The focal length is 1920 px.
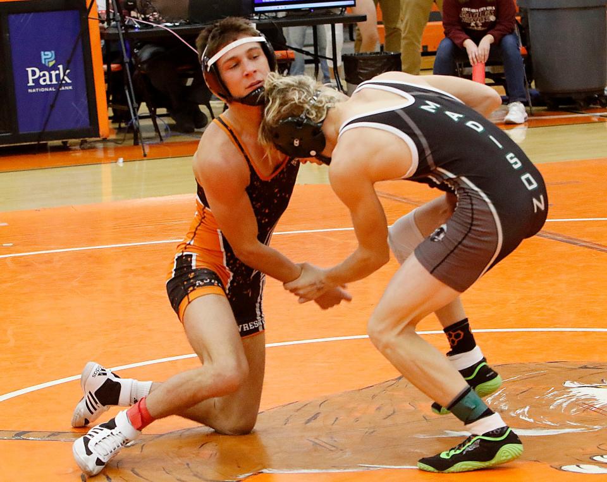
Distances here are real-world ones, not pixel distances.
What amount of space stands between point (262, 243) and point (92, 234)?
5.54 metres

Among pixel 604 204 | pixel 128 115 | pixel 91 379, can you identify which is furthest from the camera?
pixel 128 115

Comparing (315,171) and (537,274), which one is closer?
(537,274)

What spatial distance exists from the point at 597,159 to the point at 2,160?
5.92 m

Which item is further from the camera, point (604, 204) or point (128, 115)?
point (128, 115)

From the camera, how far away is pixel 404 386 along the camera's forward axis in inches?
274

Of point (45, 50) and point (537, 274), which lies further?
point (45, 50)

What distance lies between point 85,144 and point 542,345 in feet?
41.0

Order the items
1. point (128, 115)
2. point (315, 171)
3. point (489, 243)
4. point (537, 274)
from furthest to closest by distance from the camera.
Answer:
point (128, 115) → point (315, 171) → point (537, 274) → point (489, 243)

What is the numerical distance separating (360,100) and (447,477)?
1129mm

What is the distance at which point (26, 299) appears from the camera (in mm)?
9562

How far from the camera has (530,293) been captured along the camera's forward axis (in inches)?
351

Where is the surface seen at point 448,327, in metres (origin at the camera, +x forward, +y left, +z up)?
(6.28, -0.47, -0.28)

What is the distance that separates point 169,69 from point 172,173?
343cm

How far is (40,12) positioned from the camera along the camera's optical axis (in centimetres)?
1739

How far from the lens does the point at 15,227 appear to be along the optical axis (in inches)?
500

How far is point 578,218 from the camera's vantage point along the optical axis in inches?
457

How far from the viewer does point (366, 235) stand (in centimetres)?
564

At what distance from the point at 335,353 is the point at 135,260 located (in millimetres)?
3254

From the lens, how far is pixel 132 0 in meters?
18.4

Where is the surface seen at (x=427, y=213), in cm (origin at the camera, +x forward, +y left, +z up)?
(649, -42, 9)

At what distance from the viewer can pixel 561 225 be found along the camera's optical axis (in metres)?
11.4

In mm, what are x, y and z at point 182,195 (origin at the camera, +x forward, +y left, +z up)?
(14078, 888, 336)
